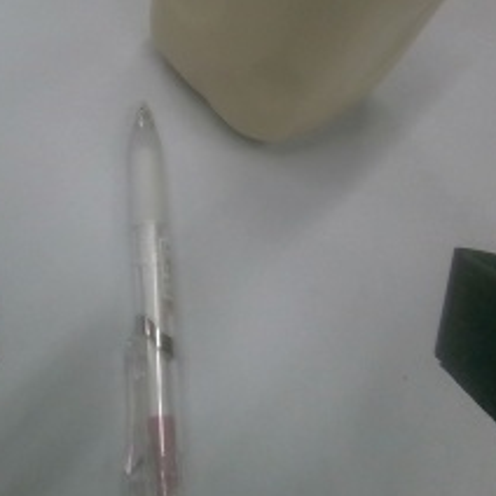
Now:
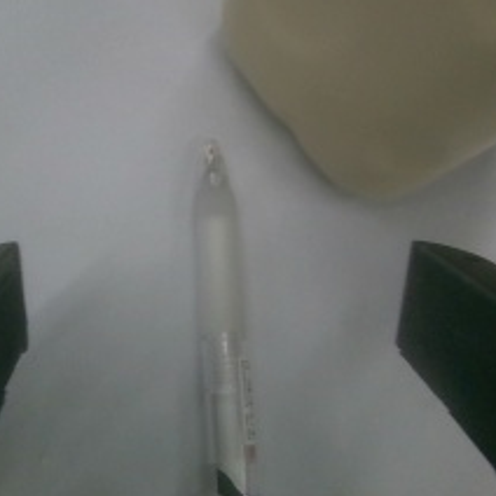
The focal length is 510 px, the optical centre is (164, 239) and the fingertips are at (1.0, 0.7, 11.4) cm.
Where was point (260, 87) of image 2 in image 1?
[178, 64]
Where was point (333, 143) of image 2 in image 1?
[230, 92]
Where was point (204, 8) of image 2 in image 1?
[139, 20]
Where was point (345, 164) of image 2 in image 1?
[241, 110]
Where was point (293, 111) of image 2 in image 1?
[201, 75]
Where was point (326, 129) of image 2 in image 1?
[224, 81]
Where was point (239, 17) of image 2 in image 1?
[159, 11]
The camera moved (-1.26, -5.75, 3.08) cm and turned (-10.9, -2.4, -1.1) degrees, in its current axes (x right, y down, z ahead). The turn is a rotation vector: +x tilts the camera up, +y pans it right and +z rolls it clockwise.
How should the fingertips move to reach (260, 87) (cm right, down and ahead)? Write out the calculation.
In image 1: (178, 64)
Lens distortion: small
With the camera's turn undone = (178, 64) rotated by (10.9, 2.4, 1.1) degrees = (206, -54)
Shift in y = -54 - 87 = -141 px
Pixels from centre = -54 - 239 = -293 px
Depth = (focal length × move down - pixels from centre × move ahead) / shift = (510 × (-5.75) - (-293) × 3.08) / (-141) = (-2932.5 - (-902.44)) / (-141) = -2030.06 / (-141) = 14.4 cm
Right of the camera = (x - centre x) × depth / focal length = (260 - 164) × 14.4 / 510 = 2.7 cm
Down from the camera = (y - centre y) × depth / focal length = (87 - 239) × 14.4 / 510 = -4.3 cm
From the fingertips = (right, down, depth) - fingertips = (2.7, -4.3, 14.4) - (1.0, 0.7, 11.4) = (1.7, -5.0, 3.0) cm
Is that point where the fingertips would close? no
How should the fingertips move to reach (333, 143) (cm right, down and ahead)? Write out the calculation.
In image 1: (230, 92)
Lens distortion: small
With the camera's turn undone = (230, 92) rotated by (10.9, 2.4, 1.1) degrees = (262, -20)
Shift in y = -20 - 143 = -163 px
Pixels from centre = -20 - 239 = -259 px
Depth = (focal length × move down - pixels from centre × move ahead) / shift = (510 × (-5.75) - (-259) × 3.08) / (-163) = (-2932.5 - (-797.72)) / (-163) = -2134.78 / (-163) = 13.1 cm
Right of the camera = (x - centre x) × depth / focal length = (333 - 164) × 13.1 / 510 = 4.3 cm
Down from the camera = (y - centre y) × depth / focal length = (143 - 239) × 13.1 / 510 = -2.5 cm
From the fingertips = (right, down, depth) - fingertips = (4.3, -2.5, 13.1) - (1.0, 0.7, 11.4) = (3.3, -3.2, 1.7) cm
Is that point where the fingertips would close? no
